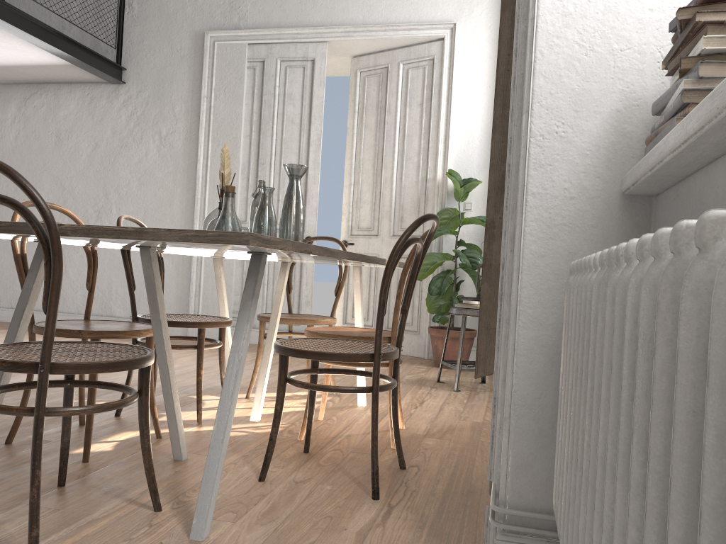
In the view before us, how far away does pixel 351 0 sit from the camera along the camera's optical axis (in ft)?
18.7

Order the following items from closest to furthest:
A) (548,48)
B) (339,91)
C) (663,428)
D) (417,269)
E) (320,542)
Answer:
(663,428) → (548,48) → (320,542) → (417,269) → (339,91)

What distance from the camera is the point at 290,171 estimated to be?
8.97 feet

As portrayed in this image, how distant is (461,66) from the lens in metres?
5.45

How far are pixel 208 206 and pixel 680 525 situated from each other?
233 inches

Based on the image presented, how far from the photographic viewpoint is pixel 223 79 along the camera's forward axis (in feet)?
19.6

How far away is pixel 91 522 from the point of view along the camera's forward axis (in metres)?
1.67

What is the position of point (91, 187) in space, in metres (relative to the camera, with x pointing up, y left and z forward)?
(0.90, 2.72, 6.30)

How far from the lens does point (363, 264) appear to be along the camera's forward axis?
2.96m

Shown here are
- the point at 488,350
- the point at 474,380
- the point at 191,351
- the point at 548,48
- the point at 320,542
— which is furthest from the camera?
the point at 191,351

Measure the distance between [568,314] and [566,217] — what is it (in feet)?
1.00

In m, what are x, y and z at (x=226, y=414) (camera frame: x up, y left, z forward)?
(-0.37, 0.37, 1.71)

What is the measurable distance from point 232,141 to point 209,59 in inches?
32.7

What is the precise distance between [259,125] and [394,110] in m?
1.28

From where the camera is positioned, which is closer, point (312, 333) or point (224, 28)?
point (312, 333)

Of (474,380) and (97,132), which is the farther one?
(97,132)

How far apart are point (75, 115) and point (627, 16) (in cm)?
616

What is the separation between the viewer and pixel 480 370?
203 centimetres

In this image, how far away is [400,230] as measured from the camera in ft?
18.8

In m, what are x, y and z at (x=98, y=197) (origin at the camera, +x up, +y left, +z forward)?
(0.79, 2.64, 6.28)

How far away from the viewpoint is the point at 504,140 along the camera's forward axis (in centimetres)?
205

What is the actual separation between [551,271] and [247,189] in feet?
15.9

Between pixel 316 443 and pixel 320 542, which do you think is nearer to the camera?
pixel 320 542
